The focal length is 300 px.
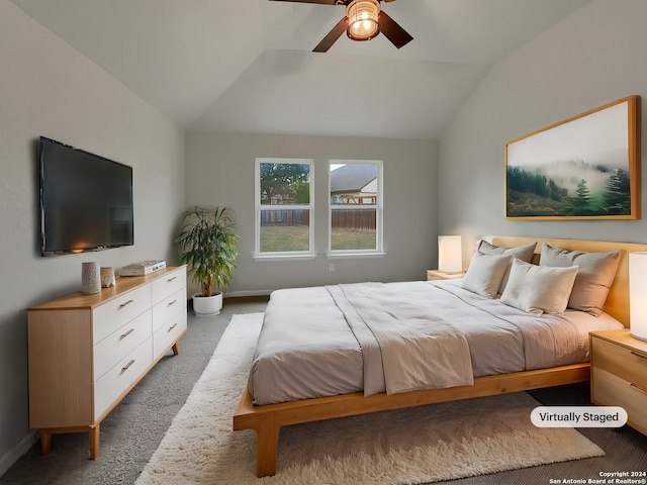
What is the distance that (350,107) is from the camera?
4.12 metres

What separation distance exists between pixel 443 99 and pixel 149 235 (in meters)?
4.10

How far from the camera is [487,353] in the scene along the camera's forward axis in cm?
179

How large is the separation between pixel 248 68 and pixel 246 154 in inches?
50.5

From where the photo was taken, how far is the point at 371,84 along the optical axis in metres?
3.82

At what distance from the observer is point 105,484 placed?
1.43 meters

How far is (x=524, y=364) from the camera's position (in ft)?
6.03

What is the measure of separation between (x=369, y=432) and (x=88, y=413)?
60.2 inches

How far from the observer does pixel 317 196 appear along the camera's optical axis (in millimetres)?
4727

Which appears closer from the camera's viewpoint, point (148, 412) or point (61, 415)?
point (61, 415)

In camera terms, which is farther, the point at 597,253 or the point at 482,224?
the point at 482,224

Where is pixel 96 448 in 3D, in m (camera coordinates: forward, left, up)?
(1.59, 1.21, -1.10)

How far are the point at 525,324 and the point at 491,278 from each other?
2.58 ft

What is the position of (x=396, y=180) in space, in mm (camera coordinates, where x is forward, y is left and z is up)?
(4867, -1196, 1015)

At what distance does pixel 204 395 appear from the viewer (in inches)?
84.2

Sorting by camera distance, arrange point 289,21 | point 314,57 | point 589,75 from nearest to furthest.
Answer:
point 589,75, point 289,21, point 314,57

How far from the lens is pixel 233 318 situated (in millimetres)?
3668

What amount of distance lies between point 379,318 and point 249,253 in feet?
9.81

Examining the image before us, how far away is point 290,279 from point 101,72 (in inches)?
129

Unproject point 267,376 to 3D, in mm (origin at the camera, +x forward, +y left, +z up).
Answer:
(1512, 284, -679)

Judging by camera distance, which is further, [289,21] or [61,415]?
[289,21]

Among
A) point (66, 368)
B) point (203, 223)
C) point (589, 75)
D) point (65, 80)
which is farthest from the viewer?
point (203, 223)

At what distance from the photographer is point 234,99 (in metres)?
3.88
